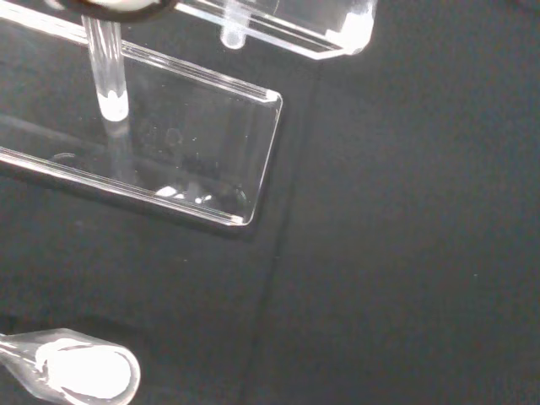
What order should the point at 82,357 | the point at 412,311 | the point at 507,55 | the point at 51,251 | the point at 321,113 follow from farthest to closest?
1. the point at 507,55
2. the point at 321,113
3. the point at 412,311
4. the point at 51,251
5. the point at 82,357

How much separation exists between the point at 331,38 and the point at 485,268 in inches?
10.18

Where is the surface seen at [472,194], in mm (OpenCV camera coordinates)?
(142, -6, 367)

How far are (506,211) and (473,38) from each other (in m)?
0.14

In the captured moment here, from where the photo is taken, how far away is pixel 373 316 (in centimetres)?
32.5

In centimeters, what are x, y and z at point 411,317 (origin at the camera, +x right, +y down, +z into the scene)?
(8.9, 7.3, 33.1)

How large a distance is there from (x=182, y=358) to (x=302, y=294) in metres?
0.08

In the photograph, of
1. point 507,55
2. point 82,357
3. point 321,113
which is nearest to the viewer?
point 82,357

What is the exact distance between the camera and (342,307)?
1.056ft

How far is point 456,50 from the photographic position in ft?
1.31

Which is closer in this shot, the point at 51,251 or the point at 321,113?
the point at 51,251

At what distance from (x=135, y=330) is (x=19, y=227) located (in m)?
0.09

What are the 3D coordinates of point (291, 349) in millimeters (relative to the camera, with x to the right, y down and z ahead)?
(11, 87, 308)

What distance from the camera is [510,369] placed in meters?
0.34

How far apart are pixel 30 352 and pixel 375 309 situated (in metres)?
0.20

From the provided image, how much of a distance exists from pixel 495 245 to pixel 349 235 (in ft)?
0.35

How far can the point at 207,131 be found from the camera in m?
0.33

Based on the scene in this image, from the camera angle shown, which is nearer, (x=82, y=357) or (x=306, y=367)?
(x=82, y=357)

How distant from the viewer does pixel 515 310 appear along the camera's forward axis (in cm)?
35.0

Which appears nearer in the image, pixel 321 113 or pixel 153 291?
pixel 153 291

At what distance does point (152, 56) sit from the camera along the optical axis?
338mm

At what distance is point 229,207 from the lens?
0.32 m

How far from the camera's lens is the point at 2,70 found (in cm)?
31.3
